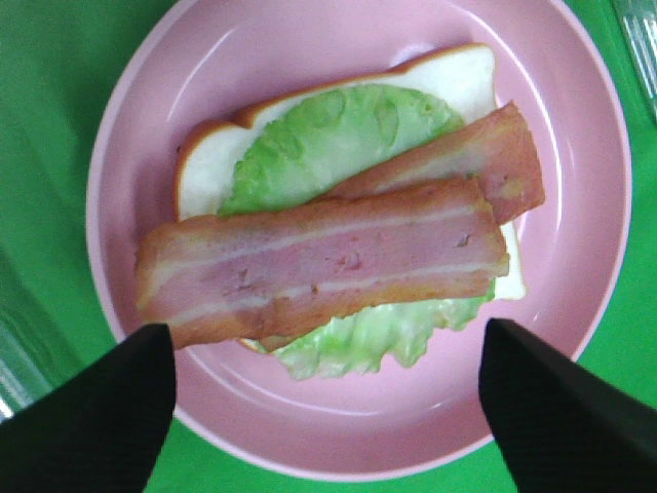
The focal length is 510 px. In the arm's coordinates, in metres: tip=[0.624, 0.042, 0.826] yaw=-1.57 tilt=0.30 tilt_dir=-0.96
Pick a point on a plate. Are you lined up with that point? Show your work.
Plate: at (218, 57)
Going straight down, the gripper lands at: (283, 286)
Error right in the picture ≈ -0.019 m
Error up in the picture ≈ 0.077 m
Picture right, in the arm's axes = (cos(yaw), sin(yaw)) = (cos(-1.57), sin(-1.57)) = (0.001, -1.000)
Picture up, in the arm's axes = (-sin(yaw), cos(yaw)) = (1.000, 0.001)
Move = error right × picture right + error up × picture up = -0.019 × (0.001, -1.000) + 0.077 × (1.000, 0.001) = (0.077, 0.019) m
Goal = tip + move = (0.624, 0.042) + (0.077, 0.019) = (0.701, 0.061) m
Length of the move = √(0.077² + 0.019²) = 0.079 m
Lined up (within 0.02 m)? 0.079 ≥ 0.02, so no
